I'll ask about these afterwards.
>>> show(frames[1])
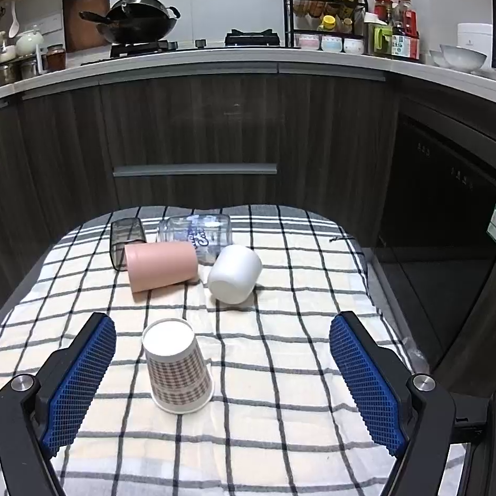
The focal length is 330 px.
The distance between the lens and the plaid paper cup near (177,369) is 28 cm.
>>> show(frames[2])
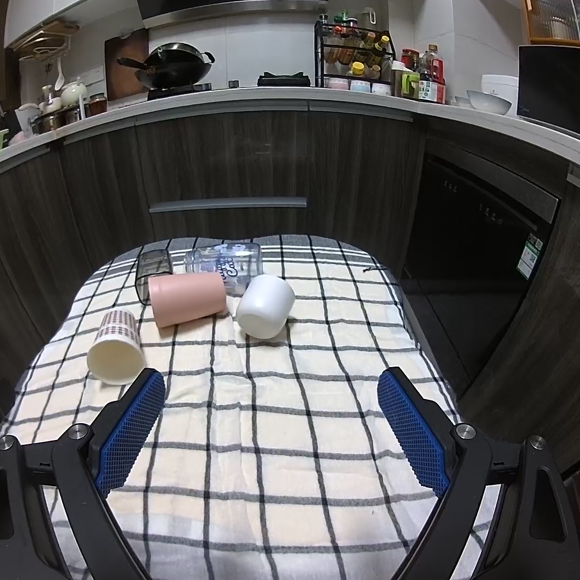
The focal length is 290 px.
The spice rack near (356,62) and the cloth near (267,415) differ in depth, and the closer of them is the cloth.
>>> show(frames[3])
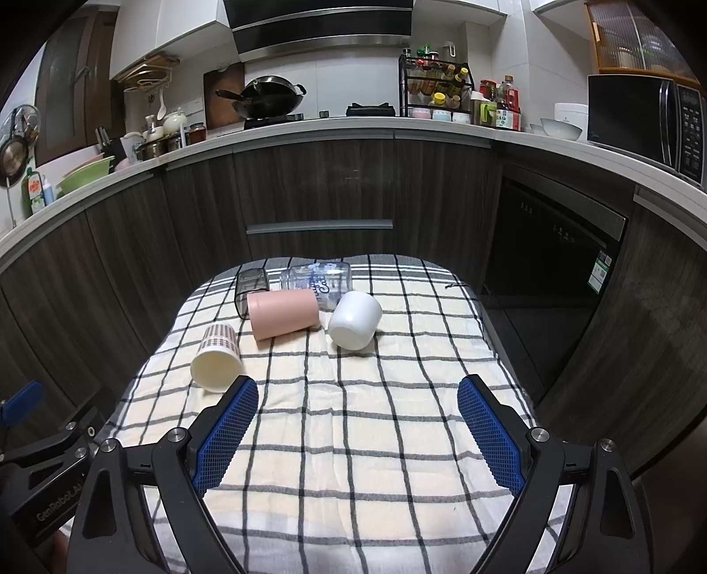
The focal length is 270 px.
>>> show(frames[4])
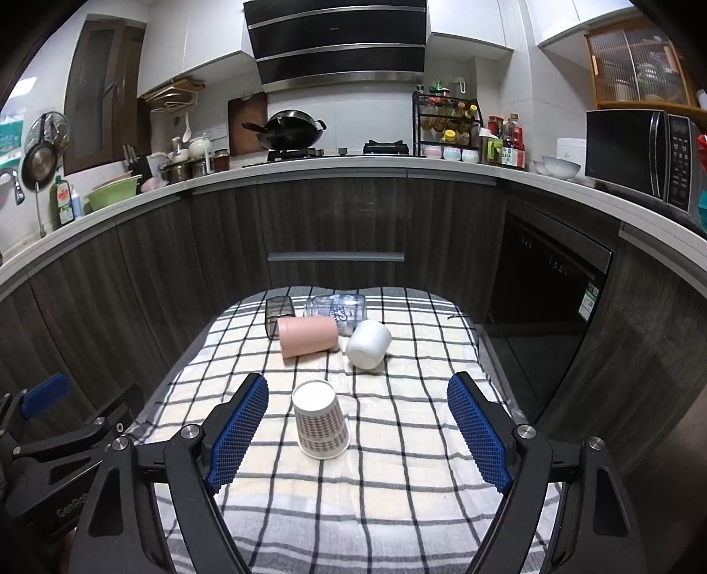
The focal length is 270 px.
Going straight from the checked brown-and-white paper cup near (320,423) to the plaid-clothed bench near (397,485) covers 12 cm.
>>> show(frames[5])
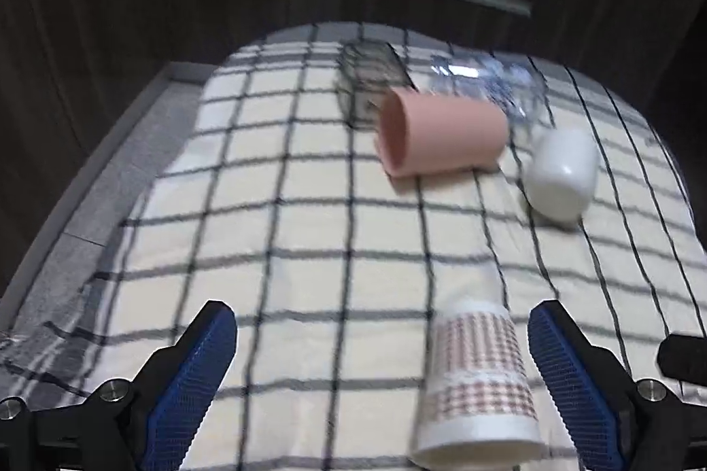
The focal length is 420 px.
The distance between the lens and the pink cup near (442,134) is 34 cm.
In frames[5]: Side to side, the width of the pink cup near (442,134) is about 7 cm.
